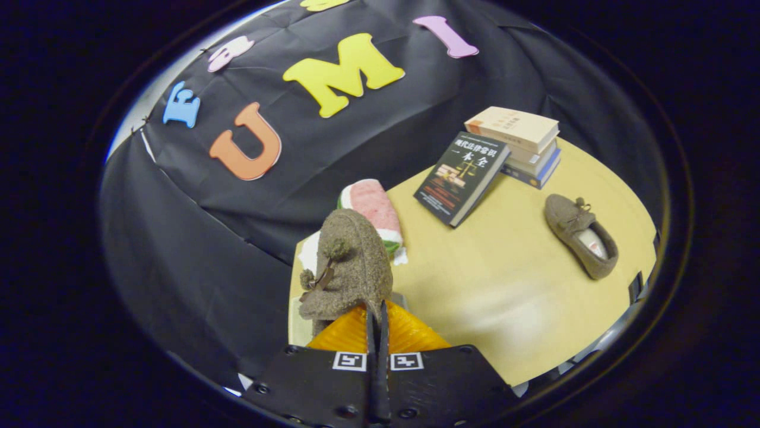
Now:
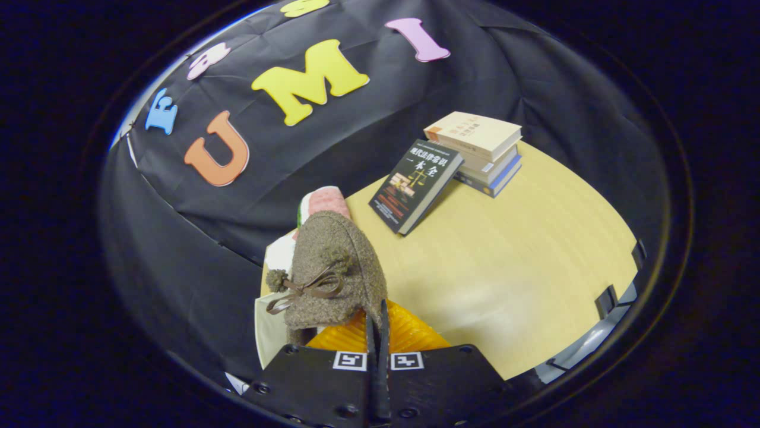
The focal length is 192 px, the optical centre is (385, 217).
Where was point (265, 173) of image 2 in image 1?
[299, 166]
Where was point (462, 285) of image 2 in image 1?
[517, 276]
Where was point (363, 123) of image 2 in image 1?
[401, 116]
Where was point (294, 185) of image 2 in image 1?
[328, 178]
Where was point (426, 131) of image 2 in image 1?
[467, 124]
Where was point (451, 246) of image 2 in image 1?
[504, 237]
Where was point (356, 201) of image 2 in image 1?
[398, 194]
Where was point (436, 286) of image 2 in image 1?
[492, 279]
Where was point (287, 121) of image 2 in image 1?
[322, 113]
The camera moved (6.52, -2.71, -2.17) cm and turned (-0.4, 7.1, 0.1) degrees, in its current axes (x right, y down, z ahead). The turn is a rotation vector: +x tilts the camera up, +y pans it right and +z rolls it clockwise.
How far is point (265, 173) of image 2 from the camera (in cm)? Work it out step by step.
Same point in image 1: (299, 166)
Lens distortion: too large to triangulate
Estimated depth ≈ 64.7 cm
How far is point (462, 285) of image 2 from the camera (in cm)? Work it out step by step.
Same point in image 1: (517, 276)
Lens distortion: too large to triangulate
Estimated depth ≈ 33.9 cm
